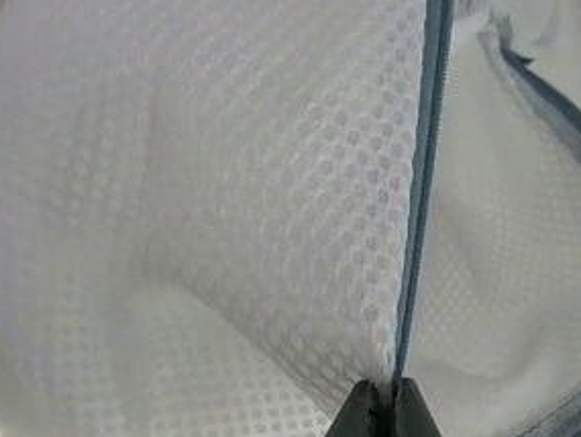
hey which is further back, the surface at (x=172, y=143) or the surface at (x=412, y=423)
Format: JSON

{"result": "surface at (x=172, y=143)"}

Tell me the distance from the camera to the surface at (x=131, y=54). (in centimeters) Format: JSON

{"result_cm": 16.3}

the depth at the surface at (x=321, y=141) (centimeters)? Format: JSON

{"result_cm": 14.0}

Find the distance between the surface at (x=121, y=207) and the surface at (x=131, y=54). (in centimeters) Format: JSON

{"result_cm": 3.0}

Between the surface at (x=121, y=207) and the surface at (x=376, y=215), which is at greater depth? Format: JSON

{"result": "surface at (x=121, y=207)"}

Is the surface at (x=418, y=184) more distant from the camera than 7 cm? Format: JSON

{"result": true}

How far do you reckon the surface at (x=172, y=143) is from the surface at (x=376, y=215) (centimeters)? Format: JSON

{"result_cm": 4.5}

